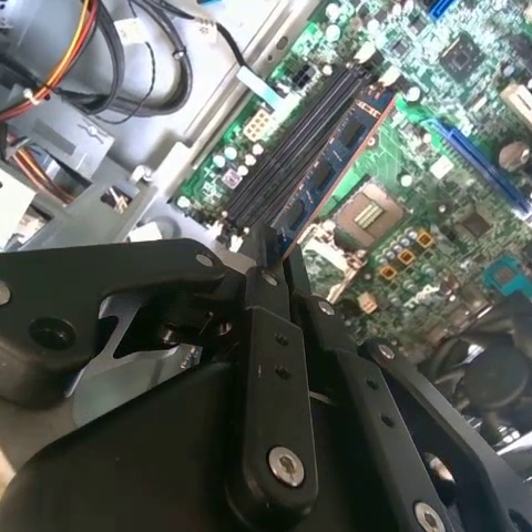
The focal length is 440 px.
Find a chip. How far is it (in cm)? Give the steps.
Pixel: (462, 58)
Endpoints: (451, 45), (475, 70)
Size in the image = √((475 - 451)² + (70 - 45)²) = 35 px
Actual size ≈ 2.2 cm
Distance from the camera = focal length × actual size / size in the image = 440 × 2.2 / 35 = 27.7 cm
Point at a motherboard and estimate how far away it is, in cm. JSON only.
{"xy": [452, 187], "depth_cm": 31.1}
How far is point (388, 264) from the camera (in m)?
0.34
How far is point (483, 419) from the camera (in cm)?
26.0
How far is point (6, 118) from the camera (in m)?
0.25
